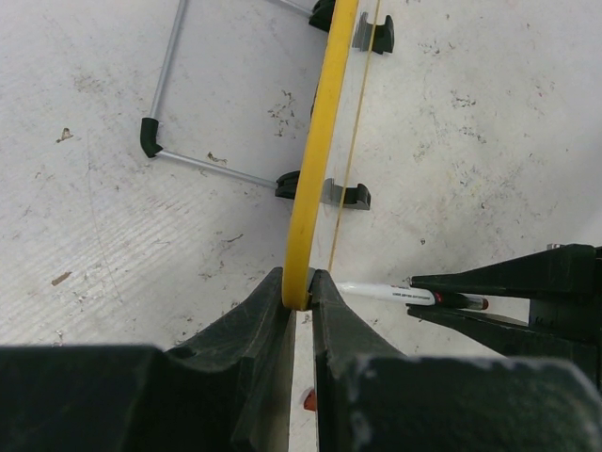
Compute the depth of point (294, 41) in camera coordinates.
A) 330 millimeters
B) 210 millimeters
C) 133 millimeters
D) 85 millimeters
A
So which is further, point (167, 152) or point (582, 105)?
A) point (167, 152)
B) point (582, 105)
B
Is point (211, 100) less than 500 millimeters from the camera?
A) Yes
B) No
A
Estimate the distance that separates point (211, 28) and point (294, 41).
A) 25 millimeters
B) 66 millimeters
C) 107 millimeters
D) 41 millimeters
B
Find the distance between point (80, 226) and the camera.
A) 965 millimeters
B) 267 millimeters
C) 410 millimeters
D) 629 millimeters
B
